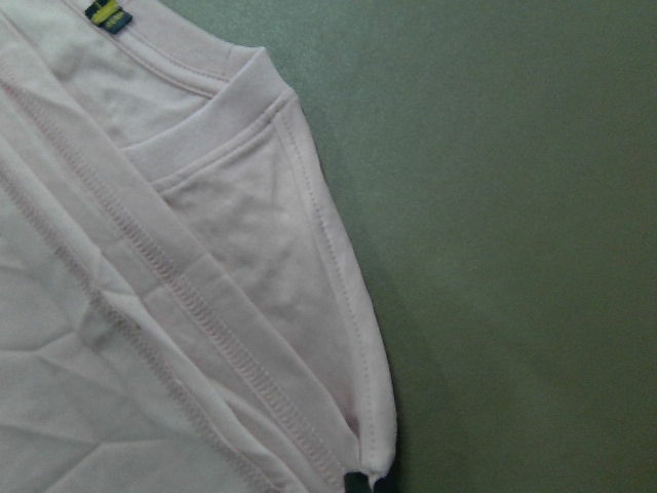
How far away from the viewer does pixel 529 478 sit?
151mm

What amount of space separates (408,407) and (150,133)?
0.133 metres

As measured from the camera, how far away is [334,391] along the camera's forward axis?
157 millimetres

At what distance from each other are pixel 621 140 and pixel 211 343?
0.158 metres

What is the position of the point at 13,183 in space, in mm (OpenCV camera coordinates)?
(-116, -23, 173)

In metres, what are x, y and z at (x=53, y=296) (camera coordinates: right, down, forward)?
(-0.098, 0.018, 0.168)

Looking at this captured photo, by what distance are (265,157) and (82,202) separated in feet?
0.223

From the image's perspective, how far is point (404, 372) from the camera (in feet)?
0.519

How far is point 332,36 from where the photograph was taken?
6.99 inches

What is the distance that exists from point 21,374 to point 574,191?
20.2 centimetres

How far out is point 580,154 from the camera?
16.5 cm

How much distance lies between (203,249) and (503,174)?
10.8 cm

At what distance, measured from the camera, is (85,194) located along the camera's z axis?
171mm

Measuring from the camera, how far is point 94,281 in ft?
0.547

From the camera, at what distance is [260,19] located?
0.593ft

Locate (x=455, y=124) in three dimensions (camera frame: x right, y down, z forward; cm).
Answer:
(4.5, -4.3, 17.0)

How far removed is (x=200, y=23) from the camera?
18.3cm

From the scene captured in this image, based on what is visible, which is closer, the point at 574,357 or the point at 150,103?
the point at 574,357

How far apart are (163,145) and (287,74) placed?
2.07 inches
